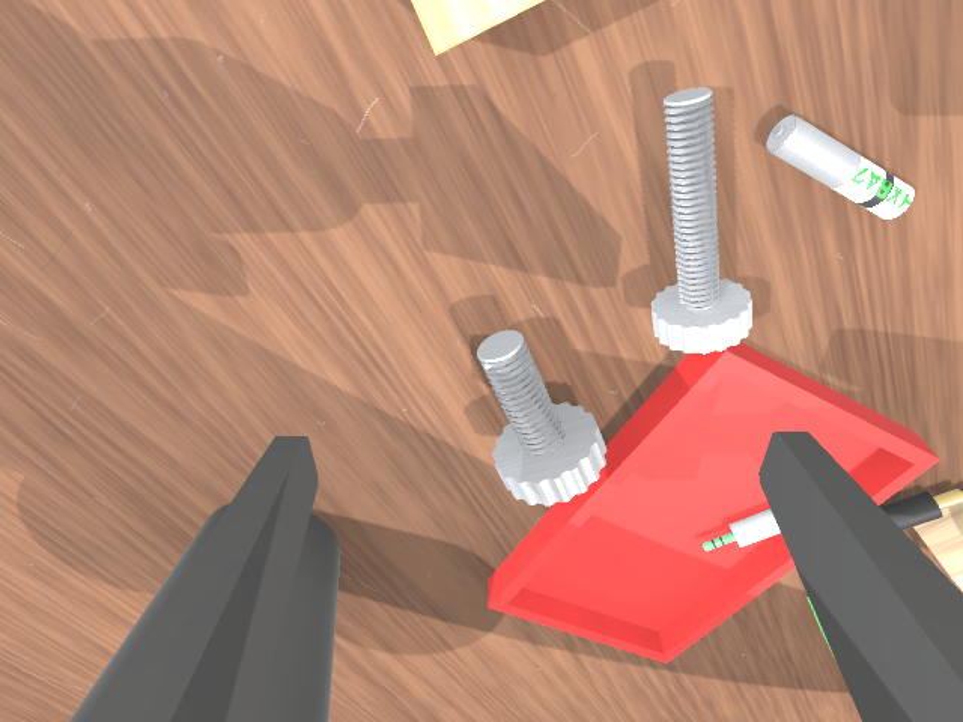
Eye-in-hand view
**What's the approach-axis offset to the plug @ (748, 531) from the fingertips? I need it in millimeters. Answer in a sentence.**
Along the tool axis, the plug @ (748, 531) sits beyond the tool tip by 60mm.

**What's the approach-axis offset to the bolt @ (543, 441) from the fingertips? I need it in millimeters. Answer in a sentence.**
Along the tool axis, the bolt @ (543, 441) sits beyond the tool tip by 43mm.

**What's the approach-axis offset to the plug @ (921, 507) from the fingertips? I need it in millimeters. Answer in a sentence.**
Along the tool axis, the plug @ (921, 507) sits beyond the tool tip by 64mm.

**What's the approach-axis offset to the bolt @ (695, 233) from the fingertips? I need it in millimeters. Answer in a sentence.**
Along the tool axis, the bolt @ (695, 233) sits beyond the tool tip by 50mm.

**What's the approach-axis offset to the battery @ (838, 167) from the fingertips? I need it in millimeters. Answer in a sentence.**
Along the tool axis, the battery @ (838, 167) sits beyond the tool tip by 60mm.

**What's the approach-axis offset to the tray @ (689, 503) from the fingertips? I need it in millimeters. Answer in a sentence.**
Along the tool axis, the tray @ (689, 503) sits beyond the tool tip by 68mm.

